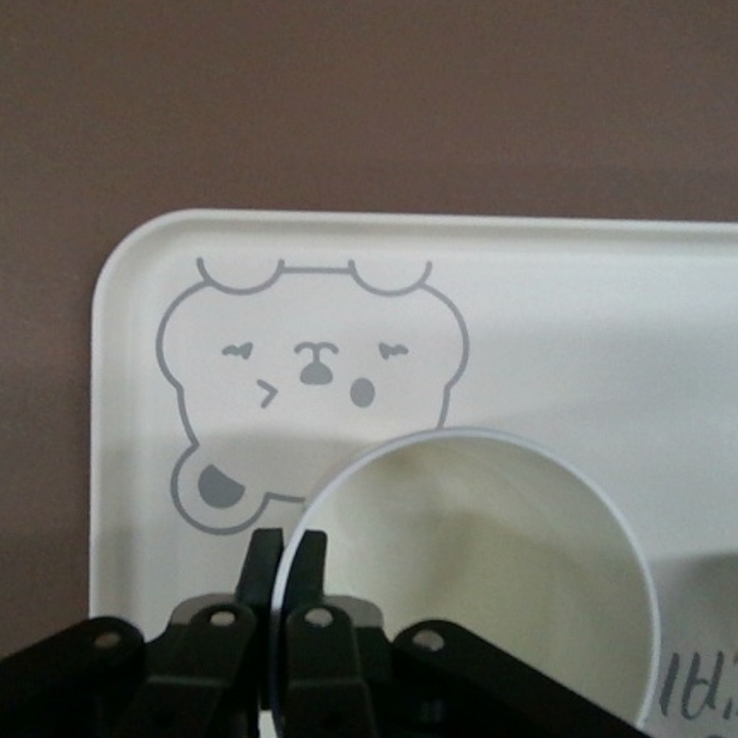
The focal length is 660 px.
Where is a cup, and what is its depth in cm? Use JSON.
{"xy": [465, 527], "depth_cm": 21.2}
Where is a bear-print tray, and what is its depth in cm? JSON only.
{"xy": [685, 359], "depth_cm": 23.3}
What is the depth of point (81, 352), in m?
0.217
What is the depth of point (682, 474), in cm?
23.1
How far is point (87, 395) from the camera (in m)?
0.216
